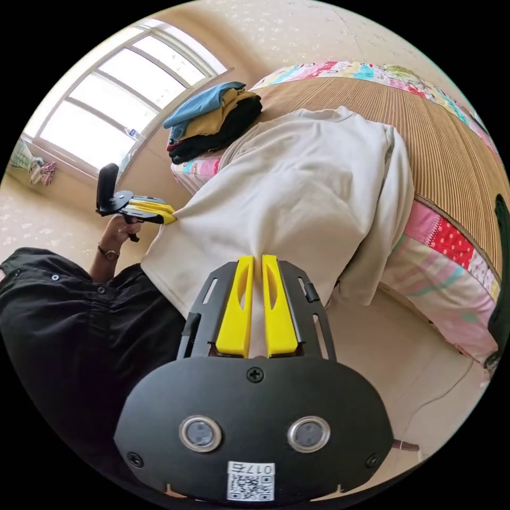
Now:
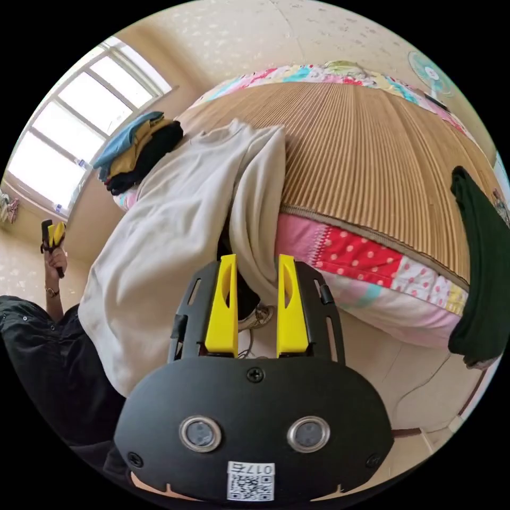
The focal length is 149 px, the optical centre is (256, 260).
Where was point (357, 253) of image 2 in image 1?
[454, 240]
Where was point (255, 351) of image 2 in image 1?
hidden
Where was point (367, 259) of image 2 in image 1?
[458, 246]
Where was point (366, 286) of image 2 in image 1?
[455, 266]
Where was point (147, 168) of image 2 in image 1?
[231, 136]
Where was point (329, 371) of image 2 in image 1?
on the gripper
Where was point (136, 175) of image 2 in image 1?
[216, 141]
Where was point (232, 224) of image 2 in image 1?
[387, 196]
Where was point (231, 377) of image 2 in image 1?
on the gripper
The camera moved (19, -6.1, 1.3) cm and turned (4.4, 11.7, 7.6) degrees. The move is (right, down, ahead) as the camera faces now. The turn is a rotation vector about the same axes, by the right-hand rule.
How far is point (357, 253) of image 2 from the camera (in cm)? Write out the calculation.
Match in image 1: (454, 240)
Lens distortion: too large to triangulate
Depth ≈ 17.0 cm
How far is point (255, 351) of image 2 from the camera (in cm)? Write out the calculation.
Match in image 1: hidden, so can't triangulate
Depth ≈ 78.0 cm
